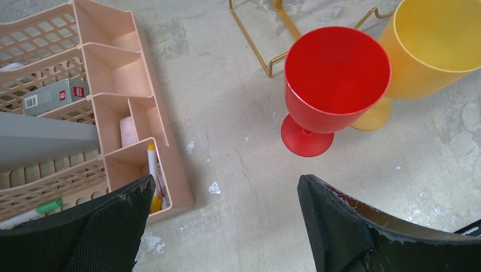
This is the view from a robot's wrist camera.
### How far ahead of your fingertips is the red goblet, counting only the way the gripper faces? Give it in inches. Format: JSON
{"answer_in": 5.4}

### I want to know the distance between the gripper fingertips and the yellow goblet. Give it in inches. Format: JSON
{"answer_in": 10.1}

